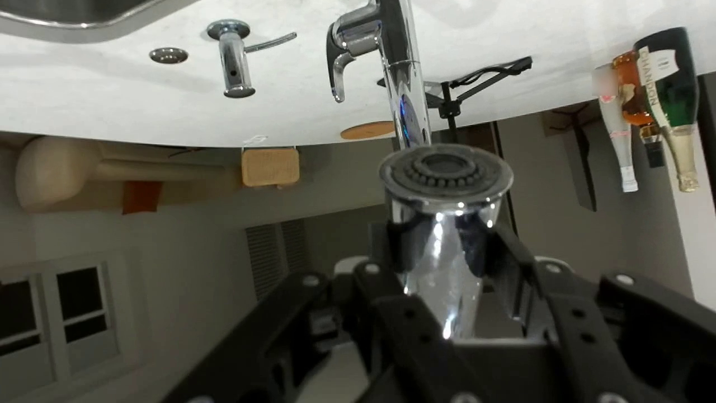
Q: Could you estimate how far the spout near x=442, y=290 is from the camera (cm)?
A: 15.3 cm
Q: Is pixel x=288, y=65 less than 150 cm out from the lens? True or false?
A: true
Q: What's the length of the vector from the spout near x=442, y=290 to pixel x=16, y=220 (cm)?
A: 496.6 cm
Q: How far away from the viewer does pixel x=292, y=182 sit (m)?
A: 3.372 m
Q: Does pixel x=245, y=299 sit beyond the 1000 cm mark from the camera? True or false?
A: false
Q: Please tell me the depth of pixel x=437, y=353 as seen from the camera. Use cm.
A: 8.2 cm
